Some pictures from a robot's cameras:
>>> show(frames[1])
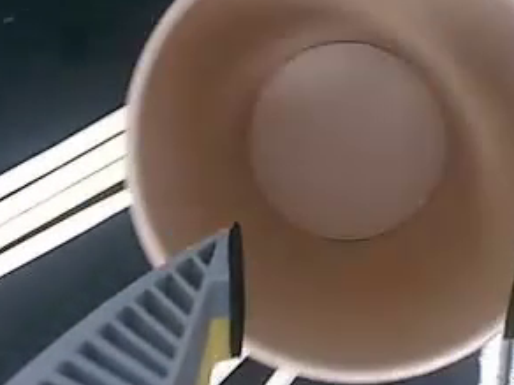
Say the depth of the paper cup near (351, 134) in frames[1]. 22.1 centimetres
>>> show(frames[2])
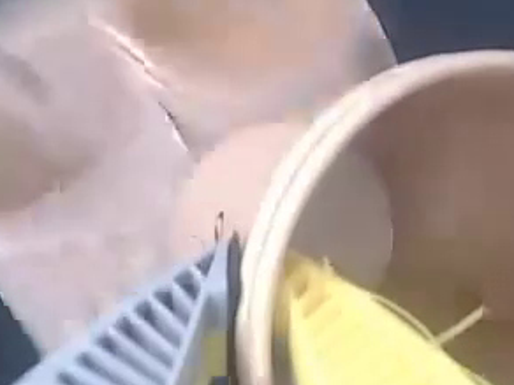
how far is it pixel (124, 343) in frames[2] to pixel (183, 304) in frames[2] 1.2 centimetres
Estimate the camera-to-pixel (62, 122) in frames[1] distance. 23.2 centimetres
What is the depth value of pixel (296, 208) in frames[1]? 22.7 centimetres
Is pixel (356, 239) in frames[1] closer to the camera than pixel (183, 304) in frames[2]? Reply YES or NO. NO
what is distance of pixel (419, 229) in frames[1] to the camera 21.6 centimetres
